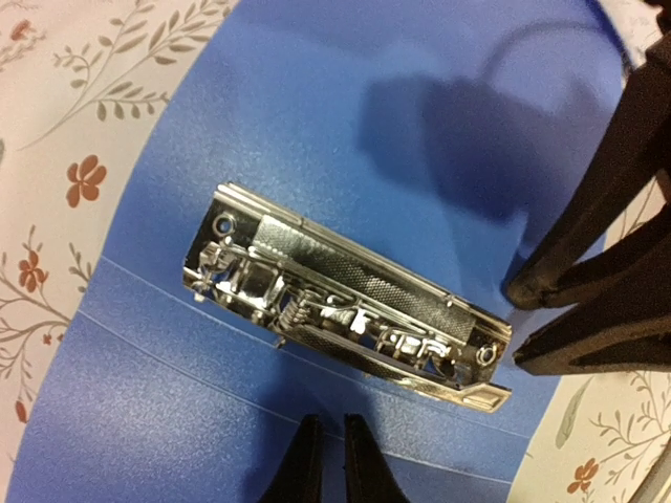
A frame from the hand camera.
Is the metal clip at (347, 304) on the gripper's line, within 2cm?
No.
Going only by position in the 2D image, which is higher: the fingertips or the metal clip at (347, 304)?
The metal clip at (347, 304) is higher in the 2D image.
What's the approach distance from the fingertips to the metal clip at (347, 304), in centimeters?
1.7cm from the fingertips.
